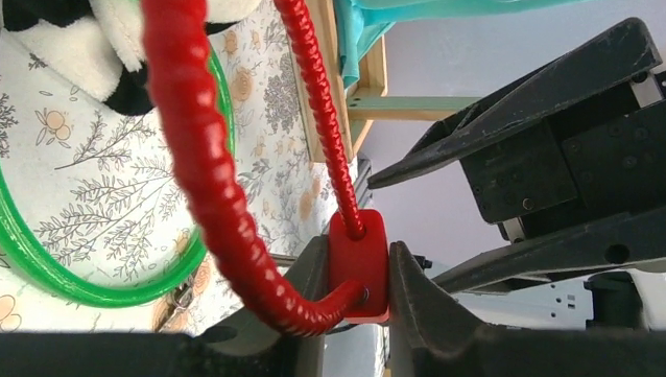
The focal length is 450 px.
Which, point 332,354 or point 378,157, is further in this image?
point 378,157

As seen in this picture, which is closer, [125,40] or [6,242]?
[6,242]

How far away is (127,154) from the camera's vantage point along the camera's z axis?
290 millimetres

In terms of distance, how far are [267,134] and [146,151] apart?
6.81 inches

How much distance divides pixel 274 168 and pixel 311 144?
0.096 m

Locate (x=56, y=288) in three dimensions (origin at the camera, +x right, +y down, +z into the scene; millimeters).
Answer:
(-140, 51, 238)

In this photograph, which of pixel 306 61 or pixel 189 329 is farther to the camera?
pixel 189 329

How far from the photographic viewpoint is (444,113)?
0.586 metres

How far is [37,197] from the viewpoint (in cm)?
23.5

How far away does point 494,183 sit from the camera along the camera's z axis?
0.723 feet

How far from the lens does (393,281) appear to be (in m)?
0.114

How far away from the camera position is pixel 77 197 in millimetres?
258

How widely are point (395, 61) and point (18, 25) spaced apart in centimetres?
62.5

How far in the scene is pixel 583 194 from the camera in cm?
19.3

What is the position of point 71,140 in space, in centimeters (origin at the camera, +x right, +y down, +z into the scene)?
(-14.1, -2.6, 25.2)

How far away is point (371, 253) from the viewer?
0.132 m

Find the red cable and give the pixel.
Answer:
[188,131]

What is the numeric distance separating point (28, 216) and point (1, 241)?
1.00 inches
